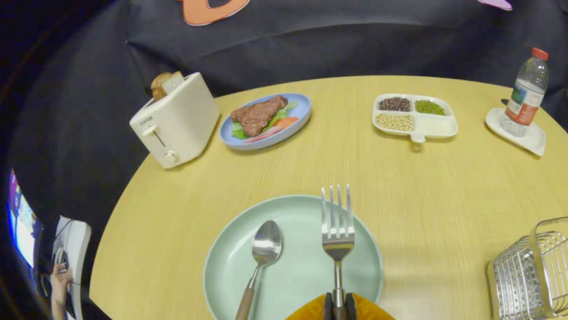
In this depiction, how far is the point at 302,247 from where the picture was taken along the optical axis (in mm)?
240

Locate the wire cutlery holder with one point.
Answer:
[543, 271]

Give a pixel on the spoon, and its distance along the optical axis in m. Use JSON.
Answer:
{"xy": [256, 271], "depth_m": 0.222}

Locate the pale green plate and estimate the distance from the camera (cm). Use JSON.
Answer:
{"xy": [300, 278], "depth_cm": 21.0}

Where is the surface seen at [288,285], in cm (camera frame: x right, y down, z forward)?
(-0.3, 14.9, 20.8)

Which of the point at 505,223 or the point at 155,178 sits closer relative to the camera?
the point at 505,223

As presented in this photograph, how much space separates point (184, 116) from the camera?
423 millimetres

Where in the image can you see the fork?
[337, 240]

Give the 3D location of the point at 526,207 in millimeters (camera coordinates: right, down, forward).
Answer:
(325, 56, 169)

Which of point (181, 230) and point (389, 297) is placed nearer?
point (389, 297)

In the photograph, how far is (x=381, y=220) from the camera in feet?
0.798

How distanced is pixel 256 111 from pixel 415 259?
17.59 inches

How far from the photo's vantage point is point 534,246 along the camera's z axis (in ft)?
0.240

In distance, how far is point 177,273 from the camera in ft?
0.862

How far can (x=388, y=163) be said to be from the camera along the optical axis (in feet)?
1.040

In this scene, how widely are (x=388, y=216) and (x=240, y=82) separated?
0.804m

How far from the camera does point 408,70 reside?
676 mm

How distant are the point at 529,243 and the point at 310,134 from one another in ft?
1.304

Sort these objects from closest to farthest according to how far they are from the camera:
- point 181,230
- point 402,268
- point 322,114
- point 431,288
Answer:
point 431,288 → point 402,268 → point 181,230 → point 322,114

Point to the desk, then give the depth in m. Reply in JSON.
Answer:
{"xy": [440, 180], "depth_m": 0.261}

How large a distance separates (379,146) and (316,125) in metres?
0.146

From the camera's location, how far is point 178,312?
0.209 meters
